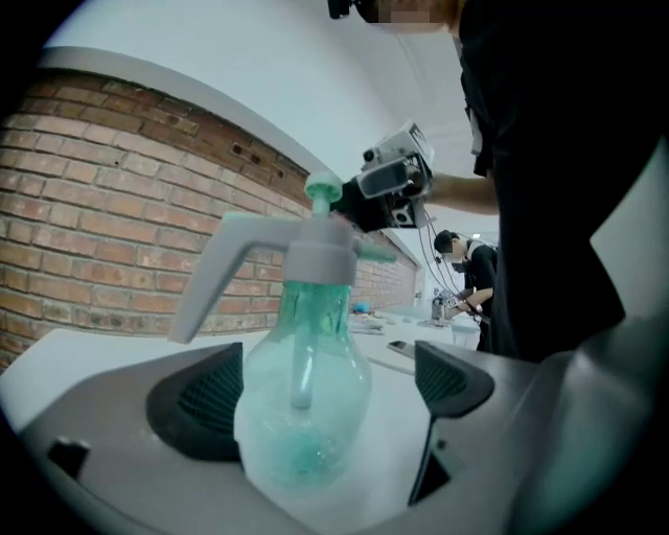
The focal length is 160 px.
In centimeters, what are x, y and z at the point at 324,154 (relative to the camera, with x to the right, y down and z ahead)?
(-3.5, -47.5, 57.0)

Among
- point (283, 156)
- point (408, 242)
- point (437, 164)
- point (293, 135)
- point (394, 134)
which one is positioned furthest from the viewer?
point (437, 164)

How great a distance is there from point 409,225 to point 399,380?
0.345 metres

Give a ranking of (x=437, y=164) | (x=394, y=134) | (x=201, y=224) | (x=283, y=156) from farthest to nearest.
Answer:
(x=437, y=164) → (x=283, y=156) → (x=201, y=224) → (x=394, y=134)

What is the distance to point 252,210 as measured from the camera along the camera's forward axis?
501 mm

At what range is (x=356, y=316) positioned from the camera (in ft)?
2.825

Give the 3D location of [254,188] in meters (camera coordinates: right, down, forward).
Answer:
(-0.281, -0.288, 0.498)

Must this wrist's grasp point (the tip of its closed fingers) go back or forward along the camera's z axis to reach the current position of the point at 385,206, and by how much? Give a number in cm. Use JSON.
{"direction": "forward", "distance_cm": 12.4}

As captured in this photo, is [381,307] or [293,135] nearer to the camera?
[293,135]

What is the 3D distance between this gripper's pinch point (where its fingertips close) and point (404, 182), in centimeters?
16.8

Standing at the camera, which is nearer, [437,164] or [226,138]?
[226,138]

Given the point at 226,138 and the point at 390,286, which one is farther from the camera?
the point at 390,286

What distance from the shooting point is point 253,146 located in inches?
18.36

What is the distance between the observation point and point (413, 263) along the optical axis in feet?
8.335

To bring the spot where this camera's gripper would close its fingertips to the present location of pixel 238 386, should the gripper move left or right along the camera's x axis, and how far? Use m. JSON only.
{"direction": "left", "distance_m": 0.061}

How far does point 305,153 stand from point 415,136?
0.487m

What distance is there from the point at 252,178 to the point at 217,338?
0.549m

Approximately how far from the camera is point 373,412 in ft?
0.701

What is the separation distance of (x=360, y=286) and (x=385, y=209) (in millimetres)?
907

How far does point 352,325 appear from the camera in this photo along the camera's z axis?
656 mm

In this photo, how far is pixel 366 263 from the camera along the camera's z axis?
3.884ft

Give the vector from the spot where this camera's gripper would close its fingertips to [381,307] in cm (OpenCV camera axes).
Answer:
(45.3, 32.3, 134.7)

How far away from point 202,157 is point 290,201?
365mm

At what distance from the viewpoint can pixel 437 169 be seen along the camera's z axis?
233.3cm

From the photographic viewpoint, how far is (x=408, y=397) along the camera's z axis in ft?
0.810

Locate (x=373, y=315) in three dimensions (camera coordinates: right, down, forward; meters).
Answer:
(0.271, 0.309, 1.010)

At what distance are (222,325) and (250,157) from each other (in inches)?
23.23
